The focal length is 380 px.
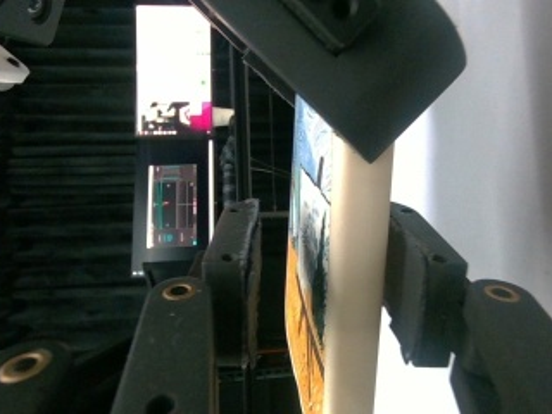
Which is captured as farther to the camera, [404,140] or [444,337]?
[404,140]

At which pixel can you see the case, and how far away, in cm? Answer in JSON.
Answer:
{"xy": [356, 285], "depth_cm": 7.9}

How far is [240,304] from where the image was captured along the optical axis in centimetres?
7.4

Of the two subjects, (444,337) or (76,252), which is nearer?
(444,337)

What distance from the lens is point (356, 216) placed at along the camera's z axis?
76 millimetres

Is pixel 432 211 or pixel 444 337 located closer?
pixel 444 337

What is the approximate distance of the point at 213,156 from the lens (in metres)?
1.90

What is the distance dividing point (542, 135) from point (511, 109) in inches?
0.75

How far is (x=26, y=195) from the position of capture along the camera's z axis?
2304 millimetres

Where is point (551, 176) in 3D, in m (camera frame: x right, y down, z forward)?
(0.096, -0.011, 0.127)

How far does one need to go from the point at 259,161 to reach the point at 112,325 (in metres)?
1.31

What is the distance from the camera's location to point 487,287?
0.242 feet

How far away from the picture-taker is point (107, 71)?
2382mm

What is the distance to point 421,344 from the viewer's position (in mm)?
76

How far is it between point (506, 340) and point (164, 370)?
52mm

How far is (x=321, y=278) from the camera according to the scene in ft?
0.29

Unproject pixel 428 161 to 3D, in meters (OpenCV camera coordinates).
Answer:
(0.085, -0.026, 0.207)

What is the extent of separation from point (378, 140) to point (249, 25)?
0.098ft
